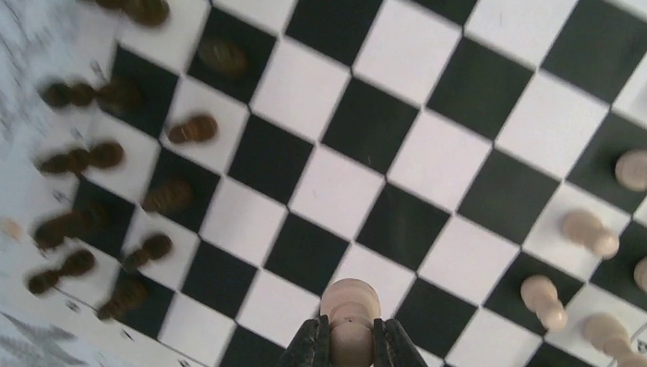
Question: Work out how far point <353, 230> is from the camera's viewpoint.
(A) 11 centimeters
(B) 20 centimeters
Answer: (B) 20 centimeters

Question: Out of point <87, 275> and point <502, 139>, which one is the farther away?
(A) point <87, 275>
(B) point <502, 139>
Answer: (A) point <87, 275>

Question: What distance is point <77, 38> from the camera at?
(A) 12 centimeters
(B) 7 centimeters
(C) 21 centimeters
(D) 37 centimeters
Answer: (C) 21 centimeters

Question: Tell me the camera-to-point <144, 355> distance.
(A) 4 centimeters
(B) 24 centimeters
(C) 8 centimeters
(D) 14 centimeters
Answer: (B) 24 centimeters

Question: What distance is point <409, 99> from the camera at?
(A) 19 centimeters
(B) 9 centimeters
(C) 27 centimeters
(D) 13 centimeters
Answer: (A) 19 centimeters

